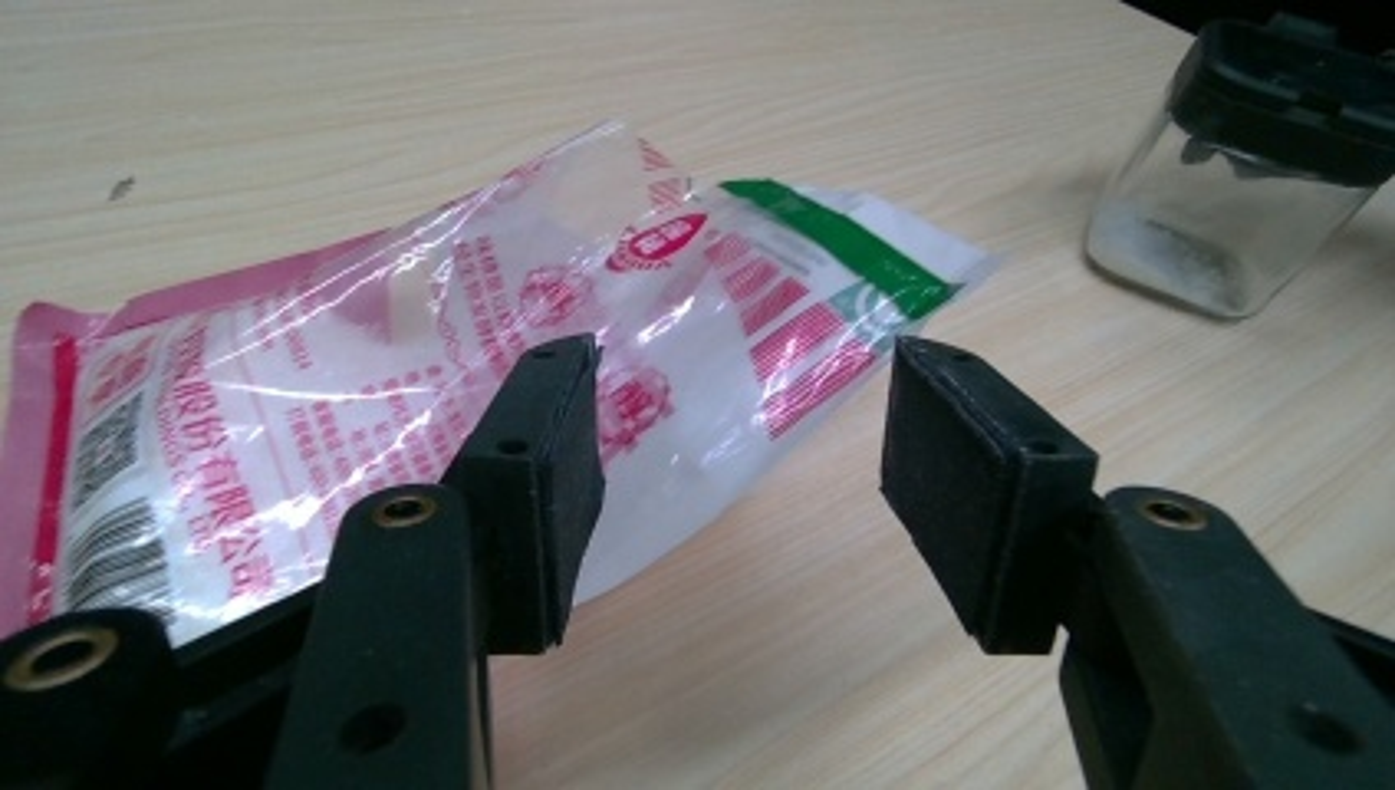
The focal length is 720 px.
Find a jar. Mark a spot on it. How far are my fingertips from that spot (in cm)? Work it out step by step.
Where the fingertips would meet: at (728, 364), depth: about 10.8 cm
Jar: at (1235, 199), depth: about 26.3 cm
Ahead = object depth - fingertip depth = 26.3 - 10.8 = 15.5 cm
Right of the fingertips: about 19.5 cm
Down from the fingertips: about -6.8 cm
Total distance = sqrt(ahead^2 + right^2 + down^2) = sqrt(15.5^2 + 19.5^2 + (-6.8)^2) = 25.8 cm
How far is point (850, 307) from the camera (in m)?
0.150
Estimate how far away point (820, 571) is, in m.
0.194
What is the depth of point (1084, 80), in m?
0.456
